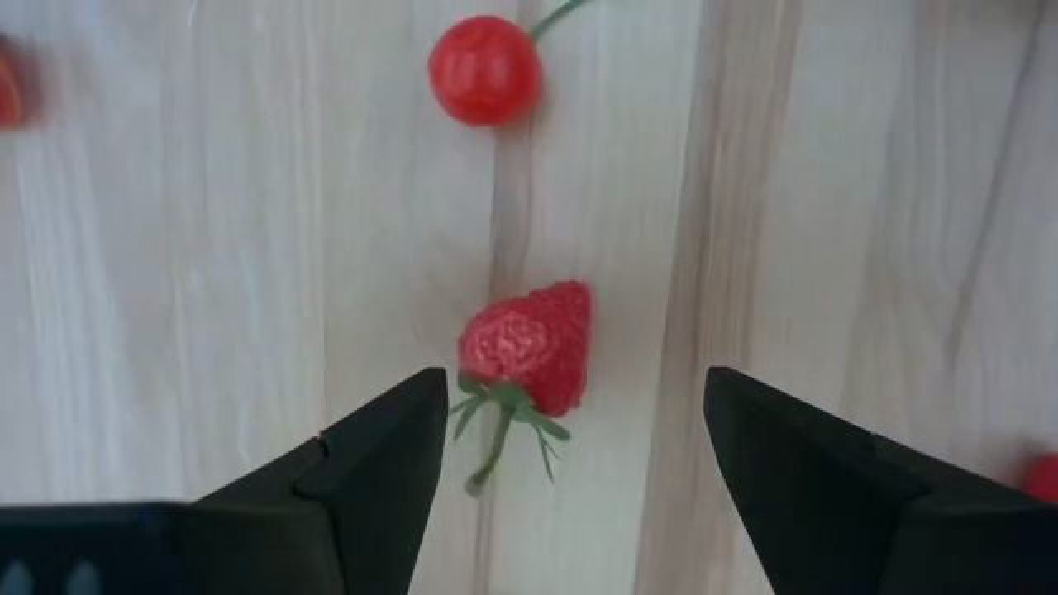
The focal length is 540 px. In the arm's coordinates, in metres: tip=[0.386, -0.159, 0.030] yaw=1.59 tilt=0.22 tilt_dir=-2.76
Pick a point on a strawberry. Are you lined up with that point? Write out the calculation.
Strawberry: pixel (529, 351)
Where the gripper would land: (582, 379)
Error right in the image: about -0.011 m
Error up in the image: about 0.007 m
Image right, in the arm's axes = (cos(yaw), sin(yaw)) = (cos(1.59), sin(1.59)) = (-0.019, 1.000)
Image up, in the arm's axes = (-sin(yaw), cos(yaw)) = (-1.000, -0.019)
Move = error right * image right + error up * image up = -0.011 * (-0.019, 1.000) + 0.007 * (-1.000, -0.019) = (-0.007, -0.011) m
Target = tip + move = (0.386, -0.159) + (-0.007, -0.011) = (0.379, -0.170) m
Distance to move = sqrt((-0.007)^2 + (-0.011)^2) = 0.013 m
Lined up (within 0.02 m)? 0.013 < 0.02, so yes
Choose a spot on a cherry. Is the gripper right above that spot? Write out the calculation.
Cherry: pixel (485, 70)
Where the gripper would land: (582, 379)
Error right in the image: about -0.021 m
Error up in the image: about 0.067 m
Image right, in the arm's axes = (cos(yaw), sin(yaw)) = (cos(1.59), sin(1.59)) = (-0.019, 1.000)
Image up, in the arm's axes = (-sin(yaw), cos(yaw)) = (-1.000, -0.019)
Move = error right * image right + error up * image up = -0.021 * (-0.019, 1.000) + 0.067 * (-1.000, -0.019) = (-0.067, -0.022) m
Target = tip + move = (0.386, -0.159) + (-0.067, -0.022) = (0.319, -0.181) m
Distance to move = sqrt((-0.067)^2 + (-0.022)^2) = 0.071 m
Lined up (within 0.02 m)? 0.071 >= 0.02, so no
